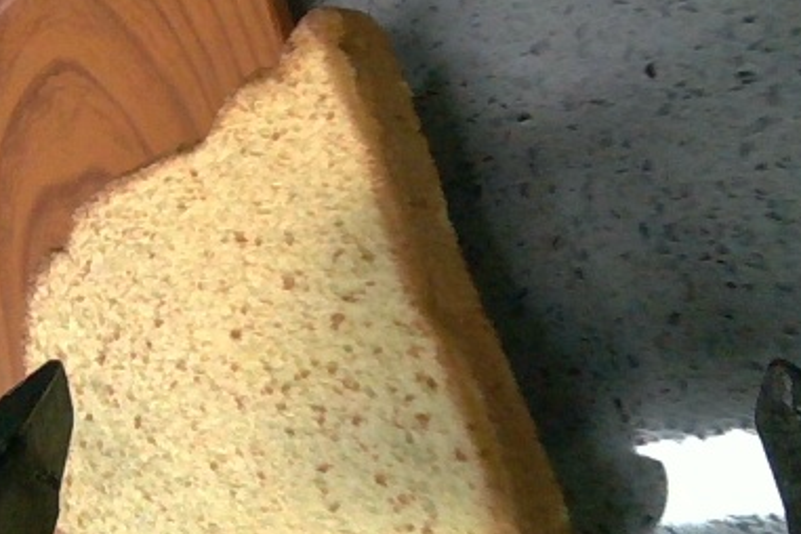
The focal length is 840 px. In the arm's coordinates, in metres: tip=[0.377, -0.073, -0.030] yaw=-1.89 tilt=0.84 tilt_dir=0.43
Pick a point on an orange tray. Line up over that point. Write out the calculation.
Orange tray: at (91, 47)
Where the gripper would land: (600, 332)
Offset right in the picture ~ -0.143 m
Offset up in the picture ~ 0.071 m
Picture right, in the arm's axes = (cos(yaw), sin(yaw)) = (cos(-1.89), sin(-1.89)) = (-0.314, -0.949)
Picture up, in the arm's axes = (-sin(yaw), cos(yaw)) = (0.949, -0.314)
Move = offset right * picture right + offset up * picture up = -0.143 * (-0.314, -0.949) + 0.071 * (0.949, -0.314) = (0.112, 0.113) m
Goal = tip + move = (0.377, -0.073) + (0.112, 0.113) = (0.489, 0.040) m
Length of the move = sqrt(0.112**2 + 0.113**2) = 0.159 m
Lined up before the move (within 0.02 m)? 0.159 >= 0.02, so no
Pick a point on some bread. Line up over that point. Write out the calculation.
Bread: at (307, 467)
Where the gripper would land: (600, 332)
Offset right in the picture ~ -0.046 m
Offset up in the picture ~ -0.027 m
Picture right, in the arm's axes = (cos(yaw), sin(yaw)) = (cos(-1.89), sin(-1.89)) = (-0.314, -0.949)
Picture up, in the arm's axes = (-sin(yaw), cos(yaw)) = (0.949, -0.314)
Move = offset right * picture right + offset up * picture up = -0.046 * (-0.314, -0.949) + (-0.027) * (0.949, -0.314) = (-0.011, 0.052) m
Goal = tip + move = (0.377, -0.073) + (-0.011, 0.052) = (0.366, -0.021) m
Length of the move = sqrt((-0.011)**2 + 0.052**2) = 0.053 m
Lined up before the move (within 0.02 m)? 0.053 >= 0.02, so no
